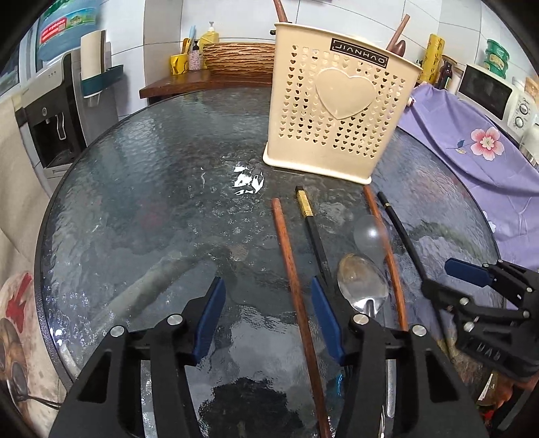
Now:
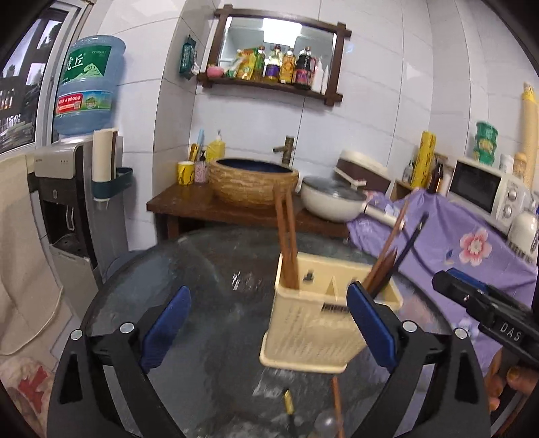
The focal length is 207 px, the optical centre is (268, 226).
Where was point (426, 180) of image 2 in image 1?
[434, 77]
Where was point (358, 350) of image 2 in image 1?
[385, 140]
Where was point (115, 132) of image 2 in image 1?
[103, 31]
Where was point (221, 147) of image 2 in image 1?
[215, 36]
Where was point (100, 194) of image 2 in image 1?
[90, 91]
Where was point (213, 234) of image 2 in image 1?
[210, 91]
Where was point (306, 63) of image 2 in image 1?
out of view
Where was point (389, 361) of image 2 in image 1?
on the gripper
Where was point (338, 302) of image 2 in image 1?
[348, 39]
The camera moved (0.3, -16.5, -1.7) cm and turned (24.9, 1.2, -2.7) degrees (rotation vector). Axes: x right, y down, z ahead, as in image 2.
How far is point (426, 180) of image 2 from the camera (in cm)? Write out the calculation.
In image 1: (434, 77)
Lens distortion: too large to triangulate
Depth: about 93.4 cm
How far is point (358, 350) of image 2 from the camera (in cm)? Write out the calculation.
In image 1: (385, 140)
Lens distortion: too large to triangulate
Depth: about 21.9 cm
